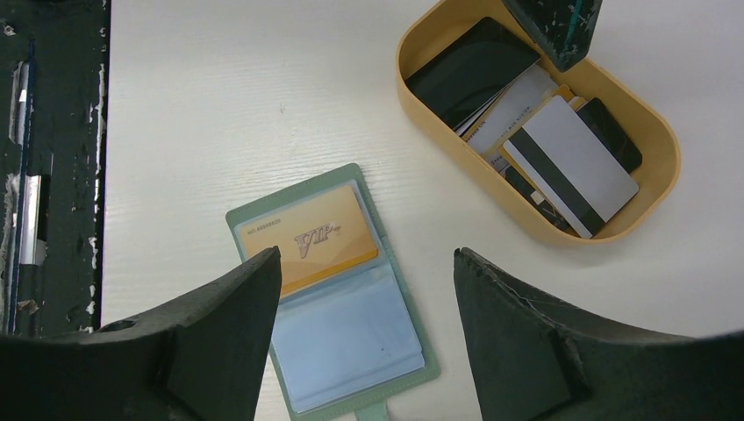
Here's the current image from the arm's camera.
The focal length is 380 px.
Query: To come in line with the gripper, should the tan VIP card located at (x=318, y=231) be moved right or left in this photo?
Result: Right
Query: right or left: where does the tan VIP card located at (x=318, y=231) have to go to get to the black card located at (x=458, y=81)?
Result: Right
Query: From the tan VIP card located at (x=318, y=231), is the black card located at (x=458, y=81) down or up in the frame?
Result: Up
